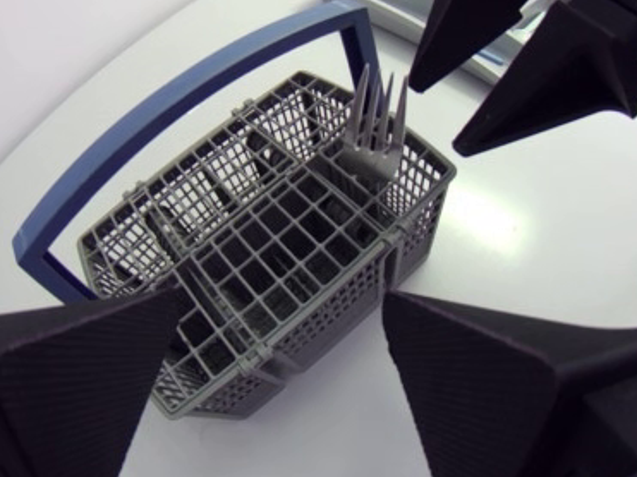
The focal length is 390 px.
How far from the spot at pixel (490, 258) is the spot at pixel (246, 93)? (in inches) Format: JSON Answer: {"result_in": 13.4}
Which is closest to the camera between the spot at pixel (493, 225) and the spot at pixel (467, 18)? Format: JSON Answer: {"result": "spot at pixel (467, 18)"}
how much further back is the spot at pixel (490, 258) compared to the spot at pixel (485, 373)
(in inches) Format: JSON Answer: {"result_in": 10.1}
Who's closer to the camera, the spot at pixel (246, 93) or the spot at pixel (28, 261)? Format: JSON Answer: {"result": "spot at pixel (28, 261)"}
